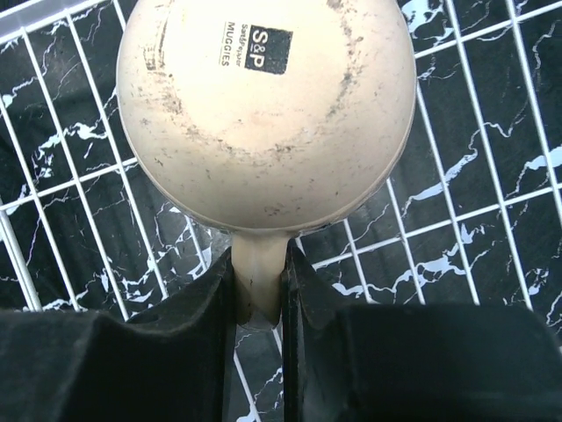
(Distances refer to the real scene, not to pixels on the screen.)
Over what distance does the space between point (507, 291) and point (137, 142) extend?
23.7cm

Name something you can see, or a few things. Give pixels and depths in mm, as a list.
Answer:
- tan mug [264, 115]: 85 mm

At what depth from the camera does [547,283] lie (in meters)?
0.221

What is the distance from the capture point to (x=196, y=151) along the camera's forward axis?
0.292ft

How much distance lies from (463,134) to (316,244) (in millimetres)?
115

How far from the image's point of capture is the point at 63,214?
0.768 ft

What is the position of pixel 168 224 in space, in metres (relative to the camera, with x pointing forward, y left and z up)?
(0.231, 0.076, -0.007)

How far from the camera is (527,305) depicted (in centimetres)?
22.3

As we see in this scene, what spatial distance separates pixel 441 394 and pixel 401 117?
84mm

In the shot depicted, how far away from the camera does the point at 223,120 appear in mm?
86

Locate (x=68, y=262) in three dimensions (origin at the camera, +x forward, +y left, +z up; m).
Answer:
(0.238, 0.148, -0.033)

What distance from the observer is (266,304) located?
12.3 cm

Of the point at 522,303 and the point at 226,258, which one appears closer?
the point at 226,258

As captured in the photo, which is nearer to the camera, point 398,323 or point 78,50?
point 398,323

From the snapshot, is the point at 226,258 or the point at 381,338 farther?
the point at 226,258

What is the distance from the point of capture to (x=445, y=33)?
0.684ft

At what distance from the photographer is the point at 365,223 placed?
22.4 cm

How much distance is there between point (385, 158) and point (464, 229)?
0.151 meters
